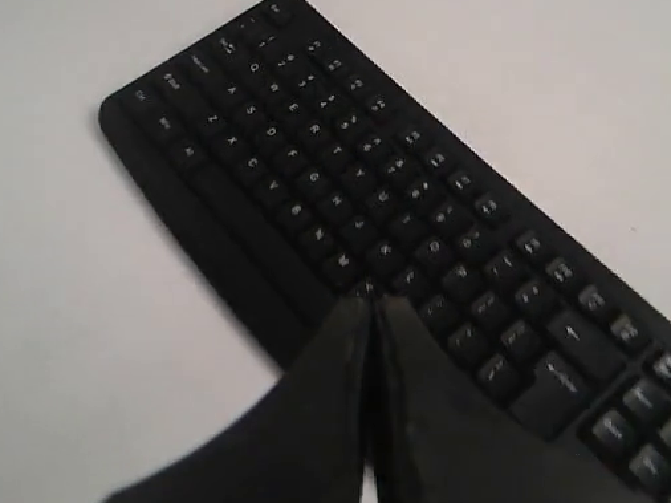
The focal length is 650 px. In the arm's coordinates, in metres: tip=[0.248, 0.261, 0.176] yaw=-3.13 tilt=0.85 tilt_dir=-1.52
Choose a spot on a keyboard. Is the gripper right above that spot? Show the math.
Keyboard: at (338, 169)
Where the gripper would land: (373, 478)
Gap right in the picture ≈ -0.018 m
Gap up in the picture ≈ 0.148 m
Picture right, in the arm's axes = (cos(yaw), sin(yaw)) = (cos(-3.13), sin(-3.13)) = (-1.000, -0.012)
Picture up, in the arm's axes = (-sin(yaw), cos(yaw)) = (0.012, -1.000)
Move = gap right × picture right + gap up × picture up = -0.018 × (-1.000, -0.012) + 0.148 × (0.012, -1.000) = (0.020, -0.148) m
New position = tip + move = (0.248, 0.261) + (0.020, -0.148) = (0.268, 0.113) m
Length of the move = √(0.020² + (-0.148)²) = 0.149 m
Lined up (within 0.02 m)? 0.149 ≥ 0.02, so no
